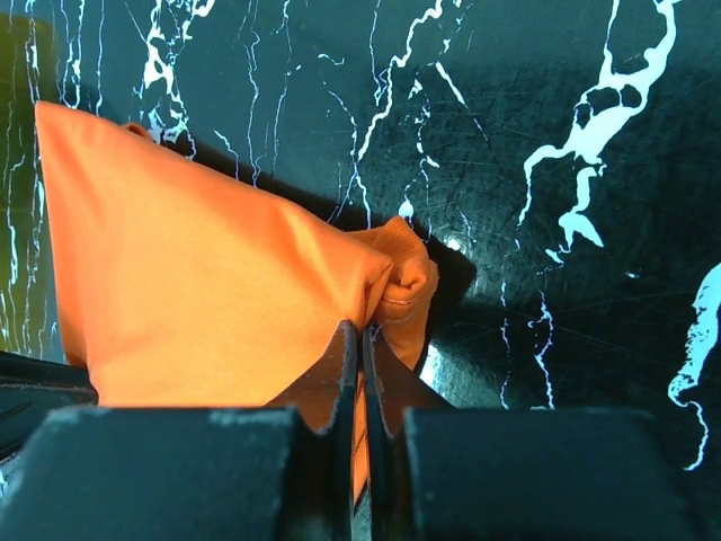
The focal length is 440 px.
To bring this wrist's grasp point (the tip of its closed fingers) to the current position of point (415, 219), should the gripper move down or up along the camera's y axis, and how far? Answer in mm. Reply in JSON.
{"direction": "up", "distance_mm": 39}

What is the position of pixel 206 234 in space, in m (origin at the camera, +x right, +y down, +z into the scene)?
(-0.066, -0.017, 0.184)

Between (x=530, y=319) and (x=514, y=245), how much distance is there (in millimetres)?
24

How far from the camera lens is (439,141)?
0.148 meters

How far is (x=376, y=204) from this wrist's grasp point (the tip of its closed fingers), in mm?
49

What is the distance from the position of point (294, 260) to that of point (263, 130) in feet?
0.228

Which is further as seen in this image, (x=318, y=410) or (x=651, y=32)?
(x=651, y=32)

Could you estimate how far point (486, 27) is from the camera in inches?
5.34

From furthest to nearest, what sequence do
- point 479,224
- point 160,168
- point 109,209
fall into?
point 109,209, point 160,168, point 479,224

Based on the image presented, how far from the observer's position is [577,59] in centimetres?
12.3

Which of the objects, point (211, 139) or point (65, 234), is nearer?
point (211, 139)

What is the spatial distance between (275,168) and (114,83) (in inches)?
5.70

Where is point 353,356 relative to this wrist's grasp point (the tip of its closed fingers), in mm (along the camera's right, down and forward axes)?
(-1, 1, -37)

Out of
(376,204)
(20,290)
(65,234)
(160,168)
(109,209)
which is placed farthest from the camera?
(20,290)

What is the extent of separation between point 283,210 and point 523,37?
98 millimetres

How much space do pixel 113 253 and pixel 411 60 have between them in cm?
17.8

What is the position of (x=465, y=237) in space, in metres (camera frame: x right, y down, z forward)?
(0.033, -0.013, 0.147)

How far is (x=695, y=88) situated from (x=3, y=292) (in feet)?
1.673

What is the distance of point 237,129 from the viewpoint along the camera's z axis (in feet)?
0.666

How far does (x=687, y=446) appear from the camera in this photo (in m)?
0.117

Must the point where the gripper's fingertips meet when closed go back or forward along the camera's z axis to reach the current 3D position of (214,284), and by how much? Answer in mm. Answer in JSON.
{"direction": "forward", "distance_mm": 40}

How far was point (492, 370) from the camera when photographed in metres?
0.146

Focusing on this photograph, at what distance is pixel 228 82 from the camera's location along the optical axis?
0.203 m

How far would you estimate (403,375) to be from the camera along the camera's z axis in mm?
97

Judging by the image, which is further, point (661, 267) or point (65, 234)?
point (65, 234)

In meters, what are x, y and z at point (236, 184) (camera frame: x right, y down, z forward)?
(-0.054, -0.038, 0.183)

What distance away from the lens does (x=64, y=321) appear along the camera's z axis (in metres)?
0.275
